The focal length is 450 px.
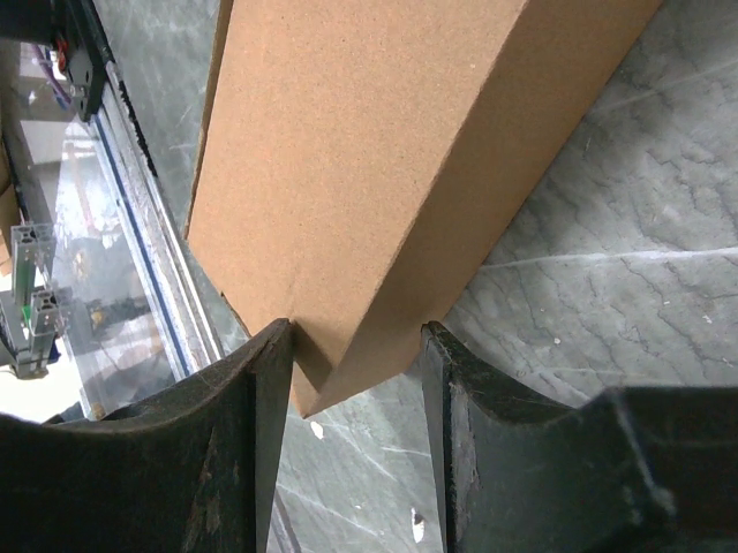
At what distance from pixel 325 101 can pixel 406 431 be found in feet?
0.45

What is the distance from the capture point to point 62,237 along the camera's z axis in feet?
1.98

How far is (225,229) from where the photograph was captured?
0.540 ft

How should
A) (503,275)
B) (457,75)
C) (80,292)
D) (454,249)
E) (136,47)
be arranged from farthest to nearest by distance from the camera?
1. (80,292)
2. (136,47)
3. (503,275)
4. (454,249)
5. (457,75)

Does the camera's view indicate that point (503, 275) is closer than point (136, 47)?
Yes

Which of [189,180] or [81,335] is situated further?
[81,335]

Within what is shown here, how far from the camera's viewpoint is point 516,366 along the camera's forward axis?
0.15 metres

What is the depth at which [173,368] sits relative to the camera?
1.218 feet

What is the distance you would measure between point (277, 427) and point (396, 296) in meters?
0.05

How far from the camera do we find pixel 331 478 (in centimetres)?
24.0

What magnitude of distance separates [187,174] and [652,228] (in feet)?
0.89

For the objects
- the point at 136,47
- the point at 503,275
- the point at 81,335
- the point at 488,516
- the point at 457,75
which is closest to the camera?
the point at 488,516

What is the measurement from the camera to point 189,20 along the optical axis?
0.26 meters

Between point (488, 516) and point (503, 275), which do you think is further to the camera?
point (503, 275)

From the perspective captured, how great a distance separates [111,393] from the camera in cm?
56.3

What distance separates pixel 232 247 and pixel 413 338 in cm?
7.2

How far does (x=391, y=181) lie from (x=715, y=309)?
8.4 centimetres

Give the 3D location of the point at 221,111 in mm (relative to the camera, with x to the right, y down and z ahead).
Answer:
(-52, -54, 150)

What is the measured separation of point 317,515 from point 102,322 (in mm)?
403

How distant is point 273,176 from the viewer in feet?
0.45

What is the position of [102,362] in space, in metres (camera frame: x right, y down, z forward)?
(-0.349, 0.113, 0.569)

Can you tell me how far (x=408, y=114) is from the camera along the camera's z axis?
9.9 centimetres

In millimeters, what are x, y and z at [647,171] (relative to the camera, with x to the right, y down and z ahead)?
(68, -26, 113)
